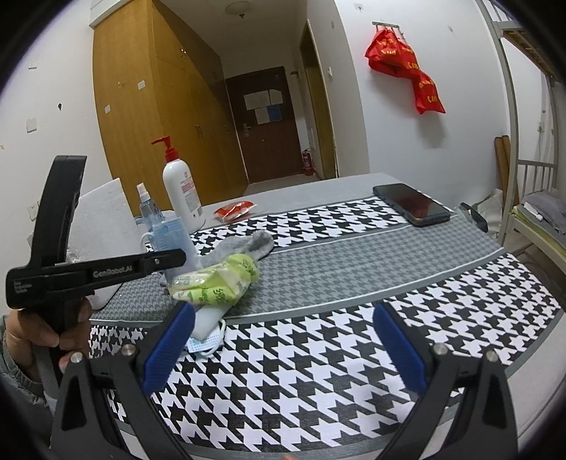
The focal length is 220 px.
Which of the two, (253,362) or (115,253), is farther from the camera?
(115,253)

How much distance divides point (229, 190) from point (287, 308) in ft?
8.686

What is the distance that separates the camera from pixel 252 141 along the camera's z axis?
354.7 cm

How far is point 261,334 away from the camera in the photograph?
0.577 feet

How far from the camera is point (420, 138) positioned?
1.106 meters

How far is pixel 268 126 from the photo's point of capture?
3.431 meters

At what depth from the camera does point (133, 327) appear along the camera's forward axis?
7.89 inches

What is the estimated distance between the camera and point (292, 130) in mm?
3459

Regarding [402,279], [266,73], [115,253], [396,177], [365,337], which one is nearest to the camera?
[365,337]

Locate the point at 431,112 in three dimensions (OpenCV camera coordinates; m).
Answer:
(0.992, -0.859, 1.008)

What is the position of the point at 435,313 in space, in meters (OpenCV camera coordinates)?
(0.133, 0.063, 0.147)

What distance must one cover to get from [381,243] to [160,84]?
174.3cm

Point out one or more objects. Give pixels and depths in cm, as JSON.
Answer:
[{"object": "phone", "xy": [411, 202], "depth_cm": 31.1}, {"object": "packet", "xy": [219, 280], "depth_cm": 18.6}, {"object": "counter", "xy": [442, 293], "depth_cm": 16.2}, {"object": "cloth", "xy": [319, 357], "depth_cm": 14.5}]

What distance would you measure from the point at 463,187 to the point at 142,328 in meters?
1.996

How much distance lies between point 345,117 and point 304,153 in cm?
225.6

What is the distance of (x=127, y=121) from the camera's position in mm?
1091

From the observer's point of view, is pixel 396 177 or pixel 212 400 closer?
pixel 212 400

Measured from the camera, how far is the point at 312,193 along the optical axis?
466 mm
